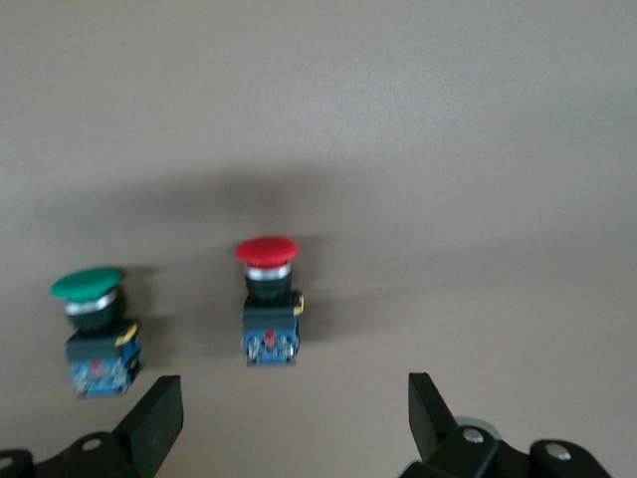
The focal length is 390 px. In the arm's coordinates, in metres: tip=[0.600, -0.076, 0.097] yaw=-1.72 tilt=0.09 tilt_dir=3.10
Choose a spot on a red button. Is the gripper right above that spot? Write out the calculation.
Red button: at (268, 300)
Where the gripper would land: (301, 309)
Offset right in the picture: about -0.021 m
Offset up in the picture: about 0.006 m
Picture right, in the arm's axes = (cos(yaw), sin(yaw)) = (cos(-1.72), sin(-1.72)) = (-0.149, -0.989)
Picture up, in the arm's axes = (-sin(yaw), cos(yaw)) = (0.989, -0.149)
Move = offset right * picture right + offset up * picture up = -0.021 * (-0.149, -0.989) + 0.006 * (0.989, -0.149) = (0.009, 0.020) m
New position = tip + move = (0.600, -0.076) + (0.009, 0.020) = (0.609, -0.056) m
Distance to move = sqrt(0.009^2 + 0.020^2) = 0.022 m
Lined up (within 0.02 m)? 0.022 >= 0.02, so no
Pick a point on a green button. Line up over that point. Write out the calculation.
Green button: at (95, 325)
Where the gripper would land: (301, 309)
Offset right in the picture: about -0.131 m
Offset up in the picture: about -0.009 m
Picture right, in the arm's axes = (cos(yaw), sin(yaw)) = (cos(-1.72), sin(-1.72)) = (-0.149, -0.989)
Picture up, in the arm's axes = (-sin(yaw), cos(yaw)) = (0.989, -0.149)
Move = offset right * picture right + offset up * picture up = -0.131 * (-0.149, -0.989) + (-0.009) * (0.989, -0.149) = (0.011, 0.131) m
New position = tip + move = (0.600, -0.076) + (0.011, 0.131) = (0.611, 0.055) m
Distance to move = sqrt(0.011^2 + 0.131^2) = 0.131 m
Lined up before the move (within 0.02 m)? 0.131 >= 0.02, so no
